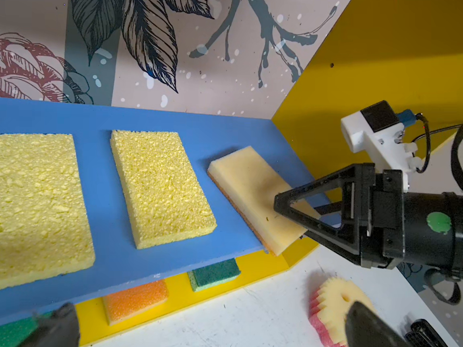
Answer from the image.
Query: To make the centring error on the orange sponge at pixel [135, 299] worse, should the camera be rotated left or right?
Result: Right
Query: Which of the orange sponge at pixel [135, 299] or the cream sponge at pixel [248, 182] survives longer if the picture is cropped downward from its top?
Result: The orange sponge
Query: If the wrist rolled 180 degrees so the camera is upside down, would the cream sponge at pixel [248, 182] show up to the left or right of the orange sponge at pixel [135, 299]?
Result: Left
